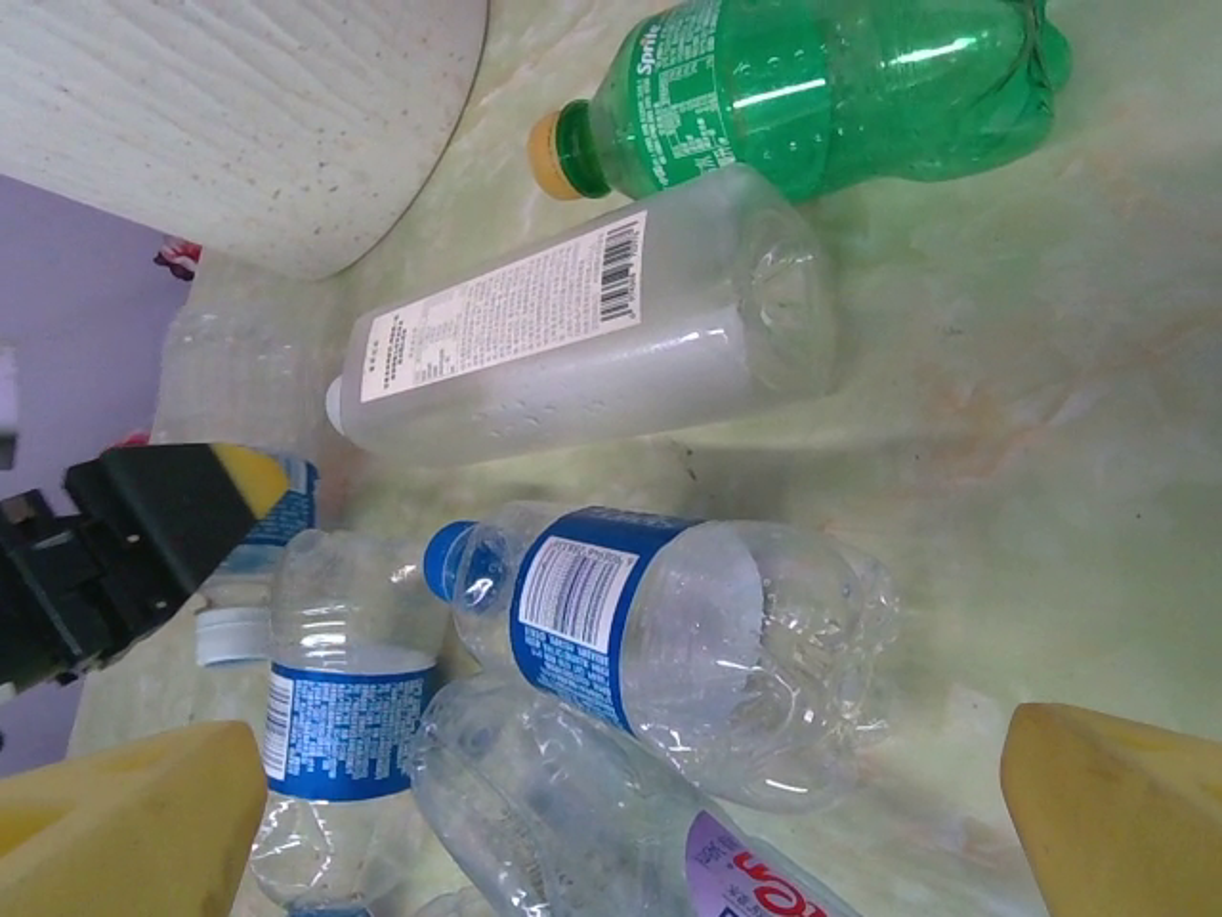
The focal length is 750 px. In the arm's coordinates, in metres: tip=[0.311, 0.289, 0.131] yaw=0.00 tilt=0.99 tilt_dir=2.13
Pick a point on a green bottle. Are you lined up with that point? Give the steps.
Green bottle: at (825, 94)
Going straight down, the gripper lands at: (935, 737)
Offset right in the image ~ 0.016 m, after correcting for the viewing angle (in raw pixels, the point is left of the landing spot)
Offset up in the image ~ 0.146 m
Image right, in the arm's axes = (cos(yaw), sin(yaw)) = (cos(0.00), sin(0.00)) = (1.000, 0.000)
Image up, in the arm's axes = (-sin(yaw), cos(yaw)) = (0.000, 1.000)
Move = offset right * image right + offset up * image up = 0.016 * (1.000, 0.000) + 0.146 * (0.000, 1.000) = (0.016, 0.146) m
New position = tip + move = (0.311, 0.289) + (0.016, 0.146) = (0.327, 0.435) m
Length of the move = sqrt(0.016**2 + 0.146**2) = 0.147 m
Lined up (within 0.02 m)? 0.147 >= 0.02, so no
